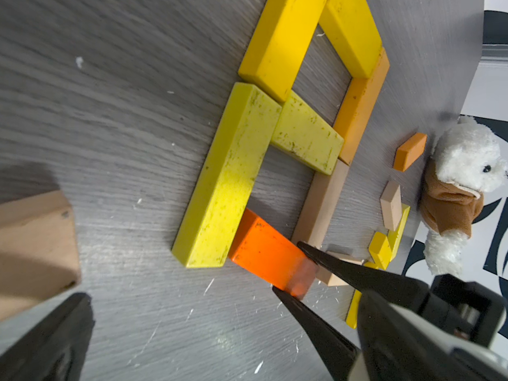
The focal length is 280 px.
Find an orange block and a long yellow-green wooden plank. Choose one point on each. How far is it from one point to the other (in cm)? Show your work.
Orange block: pixel (263, 252), depth ≈ 16.4 cm
Long yellow-green wooden plank: pixel (233, 162), depth ≈ 13.4 cm
Gap across the image ≈ 5.5 cm
Depth gap = 16.4 − 13.4 = 3.0 cm
Distance = √(gap across the image² + depth gap²) = √(5.5² + 3.0²) = 6.3 cm
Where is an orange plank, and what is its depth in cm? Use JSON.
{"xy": [356, 109], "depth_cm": 21.8}
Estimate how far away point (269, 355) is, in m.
0.259
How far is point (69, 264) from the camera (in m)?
0.091
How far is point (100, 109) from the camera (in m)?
0.100
